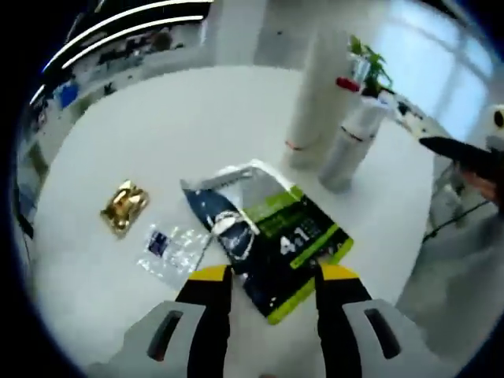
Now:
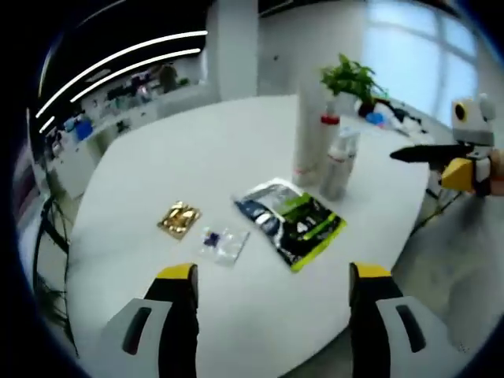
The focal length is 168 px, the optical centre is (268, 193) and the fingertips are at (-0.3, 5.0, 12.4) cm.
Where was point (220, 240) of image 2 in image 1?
[167, 246]
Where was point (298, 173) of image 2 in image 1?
[293, 149]
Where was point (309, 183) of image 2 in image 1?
[305, 165]
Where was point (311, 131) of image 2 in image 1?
[321, 93]
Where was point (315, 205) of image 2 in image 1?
[309, 207]
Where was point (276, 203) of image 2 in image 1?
[248, 199]
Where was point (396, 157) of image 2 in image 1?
[426, 144]
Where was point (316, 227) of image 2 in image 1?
[309, 247]
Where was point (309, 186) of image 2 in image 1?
[306, 170]
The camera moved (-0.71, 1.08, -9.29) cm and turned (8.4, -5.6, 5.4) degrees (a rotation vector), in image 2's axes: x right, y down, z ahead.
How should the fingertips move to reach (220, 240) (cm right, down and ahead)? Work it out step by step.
Same point in image 1: (167, 246)
Lens distortion: too large to triangulate
Depth by eye ≈ 22.1 cm
Right of the camera ≈ -6.7 cm
Down from the camera ≈ 6.5 cm
From the fingertips = (right, down, depth) - fingertips = (-6.7, 6.5, 22.1) - (-0.3, 5.0, 12.4) = (-6.4, 1.5, 9.7) cm
Between the fingers? no
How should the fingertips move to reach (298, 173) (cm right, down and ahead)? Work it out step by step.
Same point in image 1: (293, 149)
Lens distortion: small
Without the rotation = (293, 149) rotated by (-8.4, 5.6, -5.4) degrees = (306, 171)
Parallax in x = 306 - 298 = 8 px, too small to triangulate
Depth by eye ≈ 29.2 cm
Right of the camera ≈ 5.4 cm
Down from the camera ≈ -3.6 cm
From the fingertips = (right, down, depth) - fingertips = (5.4, -3.6, 29.2) - (-0.3, 5.0, 12.4) = (5.7, -8.6, 16.8) cm
Between the fingers? no
